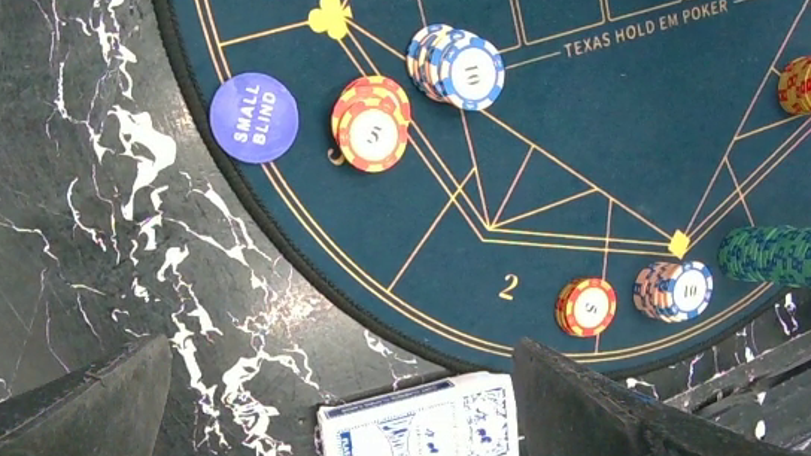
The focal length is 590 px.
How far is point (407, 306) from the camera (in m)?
0.366
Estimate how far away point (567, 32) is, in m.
0.364
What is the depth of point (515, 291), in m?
0.386
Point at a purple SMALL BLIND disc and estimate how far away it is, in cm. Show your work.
Location: (254, 116)
Edge pixels: (254, 73), (254, 164)
Apparent size = 164 - 73 = 91 px
Physical size ≈ 4.8 cm
Depth = focal length × physical size / apparent size = 590 × 4.8 / 91 = 31.1 cm
